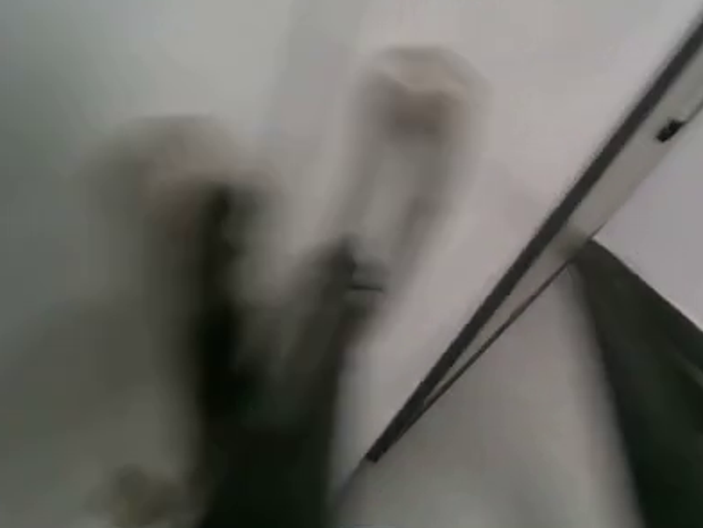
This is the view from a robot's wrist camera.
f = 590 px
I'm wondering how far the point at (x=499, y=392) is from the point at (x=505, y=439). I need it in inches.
0.7 inches
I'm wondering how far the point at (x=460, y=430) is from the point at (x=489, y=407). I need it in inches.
0.7 inches
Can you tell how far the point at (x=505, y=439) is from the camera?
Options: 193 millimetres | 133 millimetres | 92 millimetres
193 millimetres
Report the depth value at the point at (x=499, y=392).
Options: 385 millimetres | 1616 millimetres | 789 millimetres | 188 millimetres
188 millimetres
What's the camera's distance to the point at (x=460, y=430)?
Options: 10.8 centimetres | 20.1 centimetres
20.1 centimetres
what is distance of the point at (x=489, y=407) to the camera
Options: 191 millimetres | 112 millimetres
191 millimetres
